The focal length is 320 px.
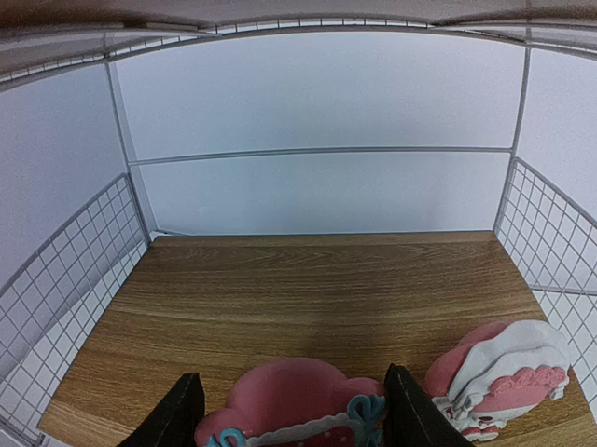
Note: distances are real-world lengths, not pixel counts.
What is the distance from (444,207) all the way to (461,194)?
17 mm

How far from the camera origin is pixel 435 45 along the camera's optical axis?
16.7cm

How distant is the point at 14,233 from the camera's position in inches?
4.78

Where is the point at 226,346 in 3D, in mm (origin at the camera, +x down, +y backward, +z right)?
(67, -163, -36)

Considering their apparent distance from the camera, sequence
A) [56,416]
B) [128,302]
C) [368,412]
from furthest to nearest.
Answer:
[128,302]
[56,416]
[368,412]

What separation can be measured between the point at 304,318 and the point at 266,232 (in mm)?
95

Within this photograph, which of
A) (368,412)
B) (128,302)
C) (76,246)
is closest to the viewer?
(368,412)

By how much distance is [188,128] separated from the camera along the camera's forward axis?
0.213 meters

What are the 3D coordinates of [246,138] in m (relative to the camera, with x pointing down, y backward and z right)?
(-0.059, -0.214, -0.031)

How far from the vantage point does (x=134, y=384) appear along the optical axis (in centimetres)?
14.2

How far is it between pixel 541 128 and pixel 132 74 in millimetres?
302

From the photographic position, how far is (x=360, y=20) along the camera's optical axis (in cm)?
16.4

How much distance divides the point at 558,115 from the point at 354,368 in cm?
22.9

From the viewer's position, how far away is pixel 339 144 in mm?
211

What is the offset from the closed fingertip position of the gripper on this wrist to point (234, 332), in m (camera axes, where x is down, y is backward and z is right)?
(0.009, -0.079, -0.032)

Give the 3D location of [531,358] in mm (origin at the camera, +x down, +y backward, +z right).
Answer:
(42, -75, 75)

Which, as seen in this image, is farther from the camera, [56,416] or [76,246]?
[76,246]

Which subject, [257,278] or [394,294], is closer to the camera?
[394,294]

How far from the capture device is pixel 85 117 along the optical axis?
0.175 m

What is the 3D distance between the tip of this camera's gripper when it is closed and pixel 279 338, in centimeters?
7.4

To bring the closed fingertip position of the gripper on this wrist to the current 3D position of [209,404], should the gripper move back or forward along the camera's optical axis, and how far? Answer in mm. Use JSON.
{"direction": "back", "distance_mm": 21}

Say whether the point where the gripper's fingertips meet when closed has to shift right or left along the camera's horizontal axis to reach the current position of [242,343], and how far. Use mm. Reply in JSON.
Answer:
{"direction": "left", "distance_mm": 26}

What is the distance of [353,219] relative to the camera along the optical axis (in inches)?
9.46

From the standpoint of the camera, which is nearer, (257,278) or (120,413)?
(120,413)

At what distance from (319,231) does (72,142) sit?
18.9cm

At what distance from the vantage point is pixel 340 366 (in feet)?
0.485

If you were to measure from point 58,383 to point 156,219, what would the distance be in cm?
15.7
